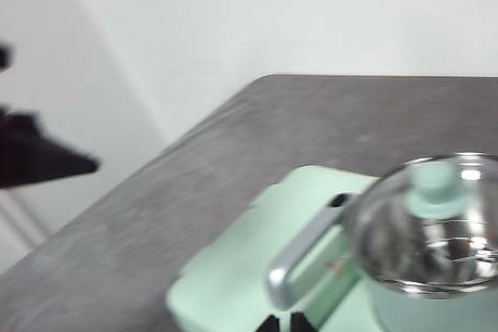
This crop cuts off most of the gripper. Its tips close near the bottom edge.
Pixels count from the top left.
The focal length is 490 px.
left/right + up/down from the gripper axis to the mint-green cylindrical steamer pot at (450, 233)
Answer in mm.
Right by 133mm / down by 83mm.
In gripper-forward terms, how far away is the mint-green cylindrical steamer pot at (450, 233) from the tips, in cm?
Roughly 25cm.
